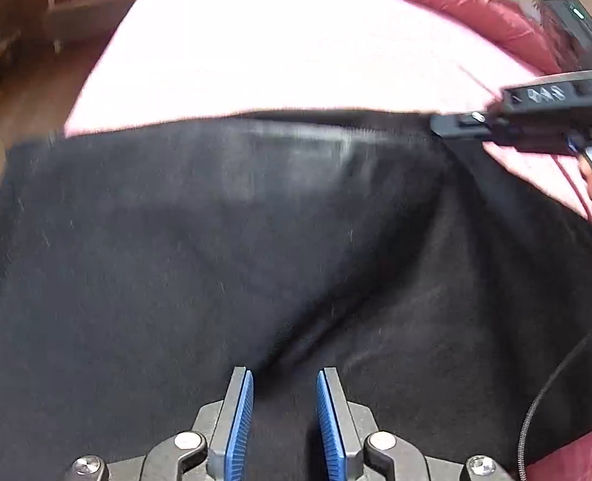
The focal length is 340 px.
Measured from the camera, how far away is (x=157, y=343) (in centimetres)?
12.9

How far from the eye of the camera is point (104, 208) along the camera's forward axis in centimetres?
15.1

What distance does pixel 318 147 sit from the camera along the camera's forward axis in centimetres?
18.5

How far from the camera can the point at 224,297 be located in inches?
5.62

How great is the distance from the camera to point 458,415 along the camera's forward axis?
0.460 feet

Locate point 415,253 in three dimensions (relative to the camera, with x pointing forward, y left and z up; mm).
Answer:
(178, -67, -6)

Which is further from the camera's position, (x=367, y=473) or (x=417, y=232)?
(x=417, y=232)

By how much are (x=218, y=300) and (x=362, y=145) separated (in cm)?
12.3

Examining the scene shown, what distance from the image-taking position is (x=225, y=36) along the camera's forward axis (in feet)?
1.041

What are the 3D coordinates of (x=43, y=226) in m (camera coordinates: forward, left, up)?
(0.139, 0.132, 0.012)

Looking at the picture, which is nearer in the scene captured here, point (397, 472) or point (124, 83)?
point (397, 472)

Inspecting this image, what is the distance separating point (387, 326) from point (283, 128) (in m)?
0.124

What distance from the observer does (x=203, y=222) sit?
0.157 meters

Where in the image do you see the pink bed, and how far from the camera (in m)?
[292,48], 0.317 m

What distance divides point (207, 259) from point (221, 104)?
142mm

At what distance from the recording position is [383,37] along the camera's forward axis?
41.6 centimetres

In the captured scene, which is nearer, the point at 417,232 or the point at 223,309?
the point at 223,309

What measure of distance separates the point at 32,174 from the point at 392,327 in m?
0.222
